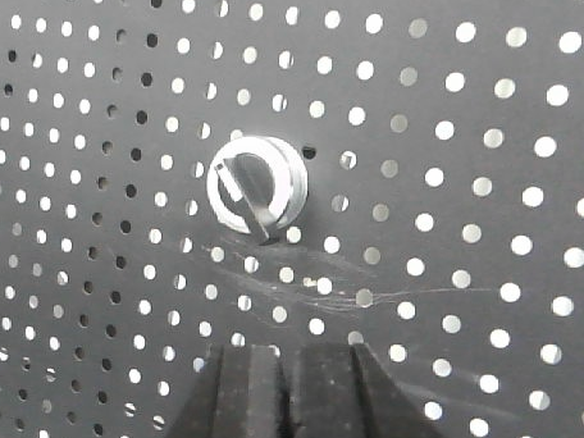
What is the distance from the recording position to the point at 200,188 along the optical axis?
0.265 meters

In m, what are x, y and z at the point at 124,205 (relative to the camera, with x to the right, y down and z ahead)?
(-0.075, -0.006, 0.283)

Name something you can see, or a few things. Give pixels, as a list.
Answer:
- silver ring-nutted toggle switch (250, 188)

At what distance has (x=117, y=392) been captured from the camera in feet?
0.961

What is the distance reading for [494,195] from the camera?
21.7 centimetres

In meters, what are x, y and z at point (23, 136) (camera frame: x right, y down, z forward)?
(-0.128, -0.039, 0.303)

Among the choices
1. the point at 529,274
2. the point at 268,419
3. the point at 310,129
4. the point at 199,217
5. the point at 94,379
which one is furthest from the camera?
the point at 94,379

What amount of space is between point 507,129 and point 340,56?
0.066 metres

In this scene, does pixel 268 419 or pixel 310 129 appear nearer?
pixel 268 419

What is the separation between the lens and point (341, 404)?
94 mm

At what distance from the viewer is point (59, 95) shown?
29.3 cm

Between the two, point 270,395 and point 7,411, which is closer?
point 270,395

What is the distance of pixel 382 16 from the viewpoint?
0.750ft

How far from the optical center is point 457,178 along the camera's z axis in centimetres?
22.1

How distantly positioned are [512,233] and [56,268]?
209 millimetres

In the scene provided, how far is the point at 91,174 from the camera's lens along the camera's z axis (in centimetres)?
28.8

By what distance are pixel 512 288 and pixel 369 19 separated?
108 mm

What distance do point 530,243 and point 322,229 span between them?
0.075m
